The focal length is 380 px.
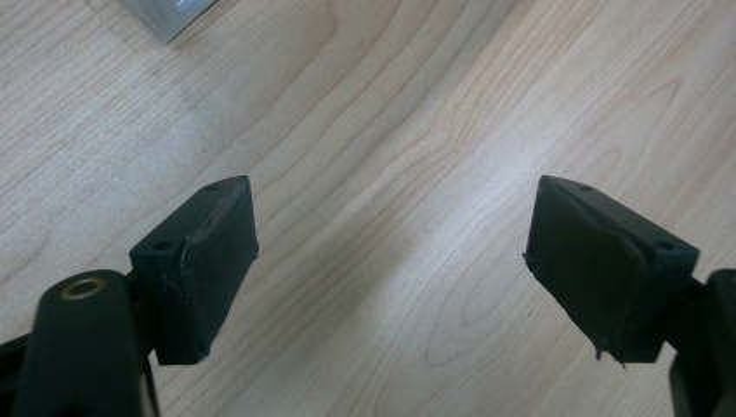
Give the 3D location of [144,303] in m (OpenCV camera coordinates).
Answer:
(-0.039, 0.017, 0.066)

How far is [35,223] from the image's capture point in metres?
0.12

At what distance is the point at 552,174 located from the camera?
160mm

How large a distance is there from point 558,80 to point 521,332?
0.358 ft

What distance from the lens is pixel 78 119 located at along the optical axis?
13.0 cm

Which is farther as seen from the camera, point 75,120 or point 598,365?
point 598,365

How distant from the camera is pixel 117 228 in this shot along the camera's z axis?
0.425 ft

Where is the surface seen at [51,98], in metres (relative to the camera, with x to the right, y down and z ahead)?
(-0.109, -0.038, 0.129)

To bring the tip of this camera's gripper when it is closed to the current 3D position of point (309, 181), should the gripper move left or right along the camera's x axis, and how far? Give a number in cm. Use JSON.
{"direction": "left", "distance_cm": 2.7}

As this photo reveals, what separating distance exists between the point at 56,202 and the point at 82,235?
1.4 centimetres

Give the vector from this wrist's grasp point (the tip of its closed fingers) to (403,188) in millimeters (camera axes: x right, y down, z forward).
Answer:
(9, -3, 41)

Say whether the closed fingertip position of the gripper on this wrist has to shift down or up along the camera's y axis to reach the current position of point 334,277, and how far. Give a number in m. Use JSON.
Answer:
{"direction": "down", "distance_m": 0.030}

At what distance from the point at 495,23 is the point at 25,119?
182 mm

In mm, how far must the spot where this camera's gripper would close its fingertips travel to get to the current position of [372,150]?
44

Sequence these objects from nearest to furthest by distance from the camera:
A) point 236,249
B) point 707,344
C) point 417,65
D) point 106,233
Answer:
point 707,344 < point 236,249 < point 106,233 < point 417,65

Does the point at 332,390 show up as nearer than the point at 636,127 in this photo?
Yes

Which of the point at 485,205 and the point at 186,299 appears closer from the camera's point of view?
the point at 186,299

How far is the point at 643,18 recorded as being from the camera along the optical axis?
0.17 metres

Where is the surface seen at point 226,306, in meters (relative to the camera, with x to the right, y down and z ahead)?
(-0.031, 0.021, 0.081)

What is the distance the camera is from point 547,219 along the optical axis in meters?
0.09

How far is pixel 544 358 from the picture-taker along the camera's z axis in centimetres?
15.3

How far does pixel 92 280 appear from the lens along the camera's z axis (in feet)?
0.22

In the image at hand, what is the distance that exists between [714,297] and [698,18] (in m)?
0.19

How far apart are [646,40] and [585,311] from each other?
6.31 inches

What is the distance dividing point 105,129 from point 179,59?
1.41 inches

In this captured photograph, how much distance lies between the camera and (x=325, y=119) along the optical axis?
5.71 inches

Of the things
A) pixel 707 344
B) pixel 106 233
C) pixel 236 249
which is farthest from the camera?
pixel 106 233
